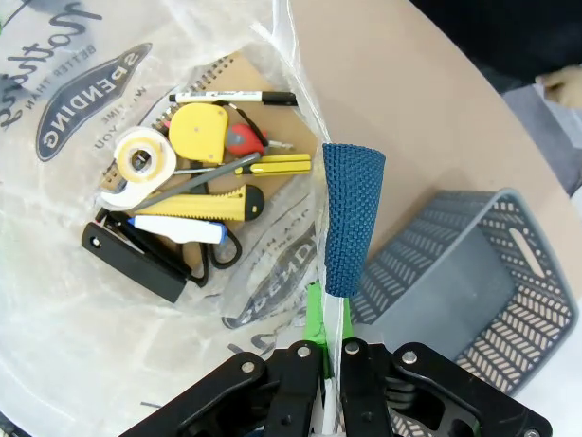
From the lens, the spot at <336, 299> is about 0.120m away.
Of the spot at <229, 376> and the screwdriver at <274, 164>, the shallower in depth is the spot at <229, 376>.
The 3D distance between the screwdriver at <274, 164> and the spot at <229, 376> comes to 0.135m.
